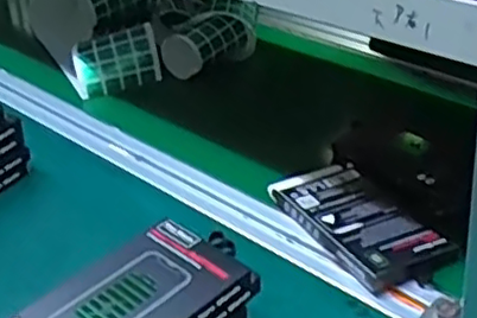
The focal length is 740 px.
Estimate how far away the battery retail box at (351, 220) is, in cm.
58.0
